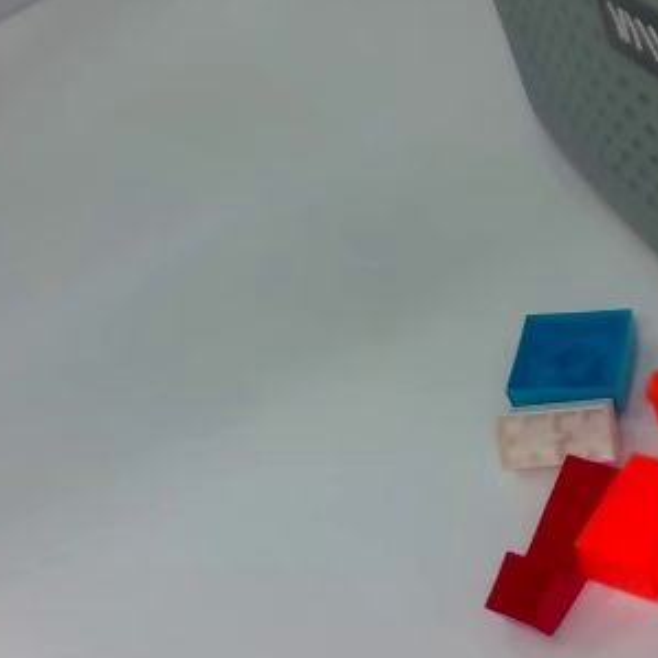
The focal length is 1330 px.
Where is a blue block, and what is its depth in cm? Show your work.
Location: (575, 355)
Edges: (515, 355), (632, 362)
Size in the image = √((632 - 515)² + (362 - 355)²) = 117 px
Physical size ≈ 3.3 cm
Depth = focal length · physical size / size in the image = 1330 · 3.3 / 117 = 37.5 cm
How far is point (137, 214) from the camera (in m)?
0.54
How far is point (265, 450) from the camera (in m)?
0.42
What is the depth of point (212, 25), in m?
0.63
